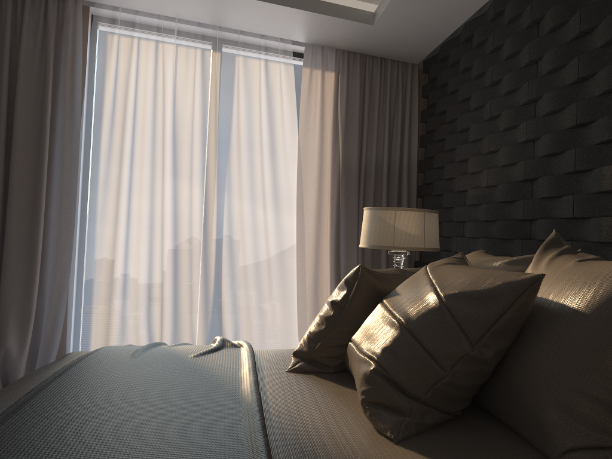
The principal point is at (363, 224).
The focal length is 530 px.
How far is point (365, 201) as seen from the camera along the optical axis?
13.5 ft

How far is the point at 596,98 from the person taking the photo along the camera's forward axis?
7.07 ft

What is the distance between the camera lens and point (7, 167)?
10.5 ft

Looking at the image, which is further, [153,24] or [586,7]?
[153,24]

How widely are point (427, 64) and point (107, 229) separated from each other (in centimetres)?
262

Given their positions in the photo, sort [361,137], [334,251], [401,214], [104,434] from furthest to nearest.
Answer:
1. [361,137]
2. [334,251]
3. [401,214]
4. [104,434]

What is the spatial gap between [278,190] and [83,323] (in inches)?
61.5

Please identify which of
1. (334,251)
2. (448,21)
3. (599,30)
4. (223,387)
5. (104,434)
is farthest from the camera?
(334,251)

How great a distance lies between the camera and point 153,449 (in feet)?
3.43

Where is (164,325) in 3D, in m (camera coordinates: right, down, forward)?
(-1.38, 0.70, 3.62)

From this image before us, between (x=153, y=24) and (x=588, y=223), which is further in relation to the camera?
(x=153, y=24)

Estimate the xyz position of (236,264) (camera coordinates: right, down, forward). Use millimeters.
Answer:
(-908, 287, 3760)

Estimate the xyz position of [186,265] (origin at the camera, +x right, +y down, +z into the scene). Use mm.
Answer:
(-1211, 279, 3596)

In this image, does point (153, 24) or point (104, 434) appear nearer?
point (104, 434)

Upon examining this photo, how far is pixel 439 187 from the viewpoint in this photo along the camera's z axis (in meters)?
3.74

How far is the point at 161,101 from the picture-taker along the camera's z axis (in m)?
3.54

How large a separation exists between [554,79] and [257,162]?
2.15 metres

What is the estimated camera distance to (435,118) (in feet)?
12.8

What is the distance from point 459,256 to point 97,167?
8.83ft

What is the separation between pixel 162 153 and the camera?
11.6ft

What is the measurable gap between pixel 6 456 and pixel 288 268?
2.92m

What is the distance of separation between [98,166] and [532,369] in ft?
10.4

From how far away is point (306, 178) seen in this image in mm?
3942
